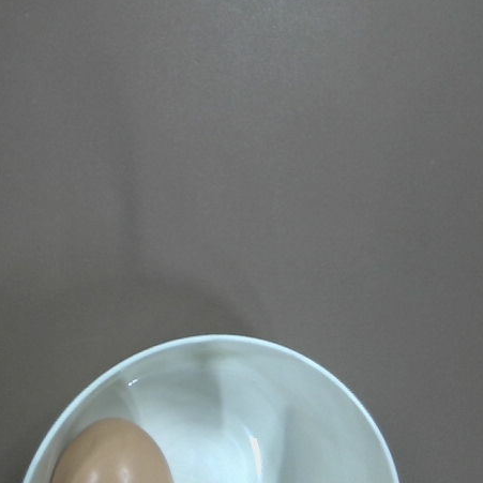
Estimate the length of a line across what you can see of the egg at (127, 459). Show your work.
Physical size: about 3.5 cm
Edges: (59, 459), (165, 459)
Size in the image = 165 - 59 = 106 px
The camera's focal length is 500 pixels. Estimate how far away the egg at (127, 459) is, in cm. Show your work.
Depth = focal length * physical size / size in the image = 500 * 3.5 / 106 = 16.5 cm
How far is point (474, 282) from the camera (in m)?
0.220
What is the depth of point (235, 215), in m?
0.203
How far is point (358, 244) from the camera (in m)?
0.212
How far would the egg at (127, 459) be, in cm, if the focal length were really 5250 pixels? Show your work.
Depth = focal length * physical size / size in the image = 5250 * 3.5 / 106 = 173.3 cm
